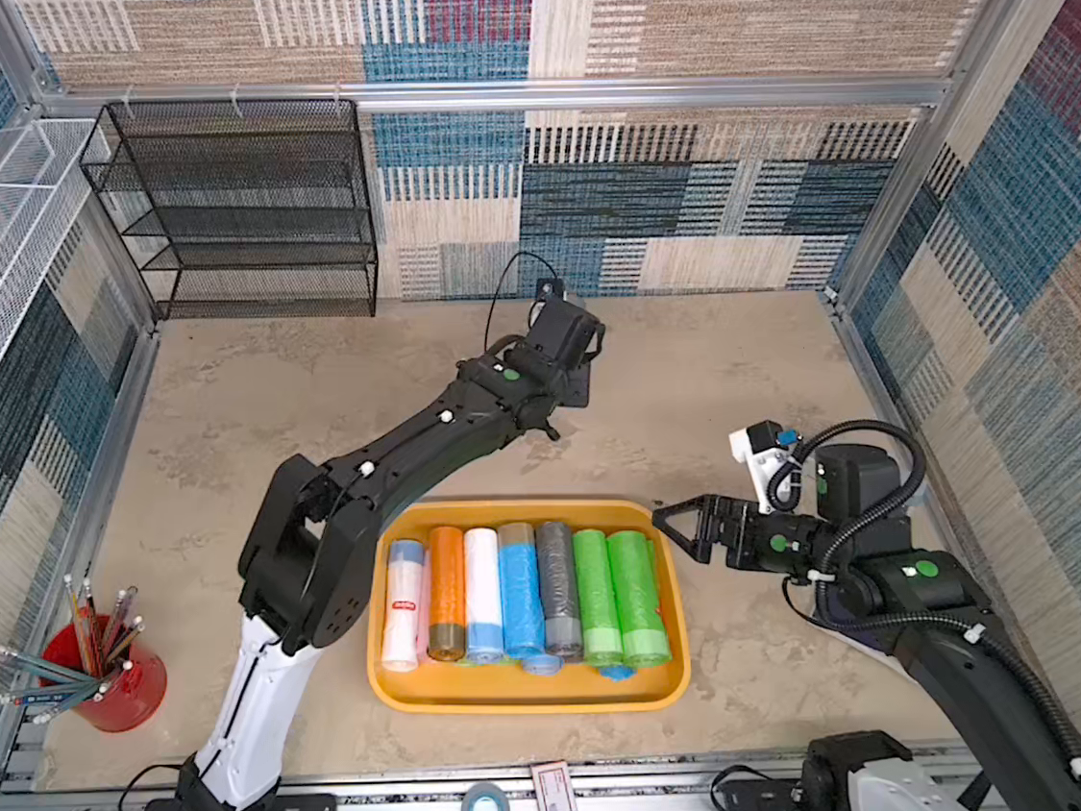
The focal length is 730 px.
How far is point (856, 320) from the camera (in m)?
1.250
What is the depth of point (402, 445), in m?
0.596
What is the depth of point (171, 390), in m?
1.129
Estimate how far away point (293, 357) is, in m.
1.167
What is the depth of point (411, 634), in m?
0.842
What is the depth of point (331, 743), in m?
0.810
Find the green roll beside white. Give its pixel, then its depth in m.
(601, 626), 0.811 m
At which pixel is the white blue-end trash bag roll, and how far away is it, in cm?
(482, 558), 86.1 cm
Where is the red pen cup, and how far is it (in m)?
(93, 663), 0.790 m
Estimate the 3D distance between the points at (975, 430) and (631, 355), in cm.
46.7
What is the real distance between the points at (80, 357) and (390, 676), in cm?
65.1
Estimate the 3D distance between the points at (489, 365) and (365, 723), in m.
0.442
